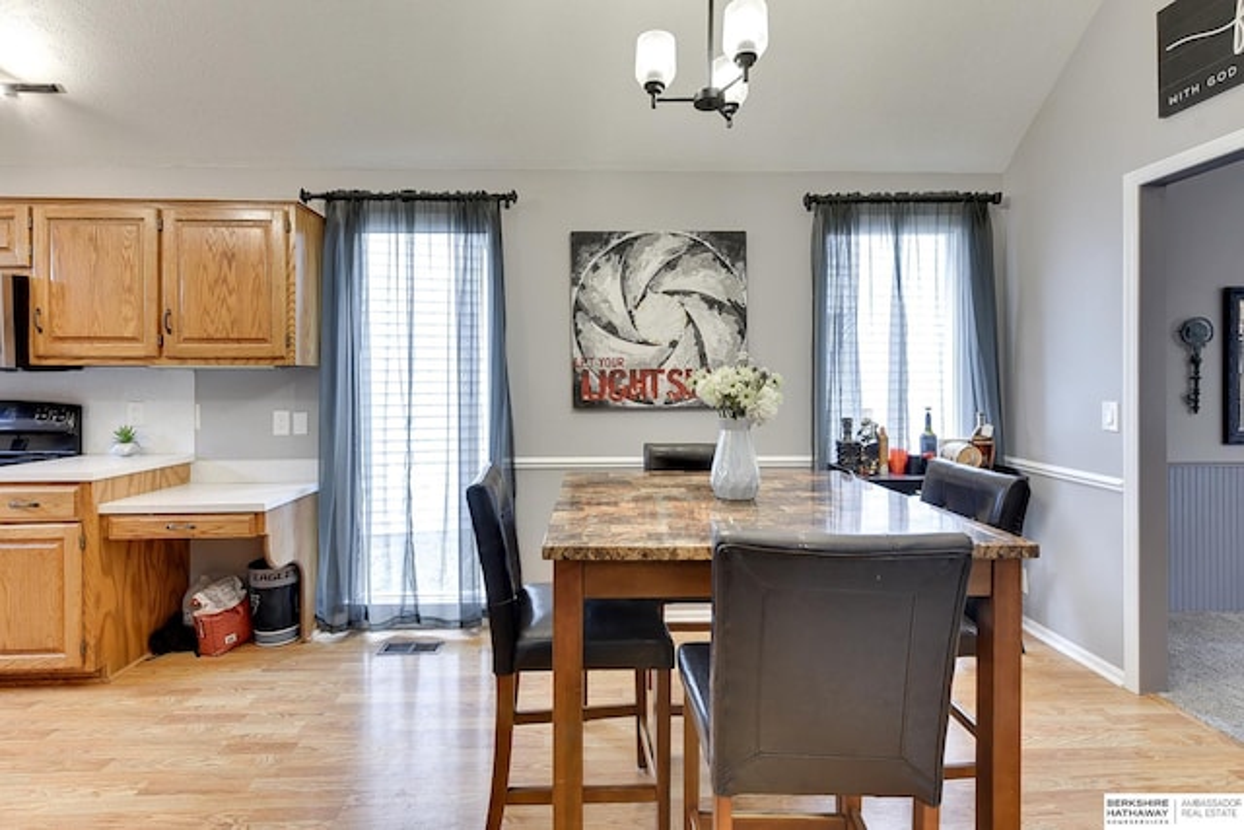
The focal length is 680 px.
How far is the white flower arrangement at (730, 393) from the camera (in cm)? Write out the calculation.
Edge pixels: (690, 387), (782, 387)
True size ≈ 26.6 cm
Size in the image = 782 - 690 = 92 px
Distance = focal length × true size / size in the image = 680 × 26.6 / 92 = 196.6 cm
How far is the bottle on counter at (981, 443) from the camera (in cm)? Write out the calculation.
Edge pixels: (982, 412), (982, 467)
True size ≈ 27.7 cm
Size in the image = 467 - 412 = 55 px
Distance = focal length × true size / size in the image = 680 × 27.7 / 55 = 342.5 cm
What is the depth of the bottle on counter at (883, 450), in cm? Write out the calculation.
Edge pixels: (883, 425), (884, 475)
True size ≈ 25.5 cm
Size in the image = √((884 - 883)² + (475 - 425)²) = 50 px
Distance = focal length × true size / size in the image = 680 × 25.5 / 50 = 346.8 cm
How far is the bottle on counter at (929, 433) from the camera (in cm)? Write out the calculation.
Edge pixels: (929, 406), (929, 459)
True size ≈ 27.3 cm
Size in the image = 459 - 406 = 53 px
Distance = focal length × true size / size in the image = 680 × 27.3 / 53 = 350.3 cm
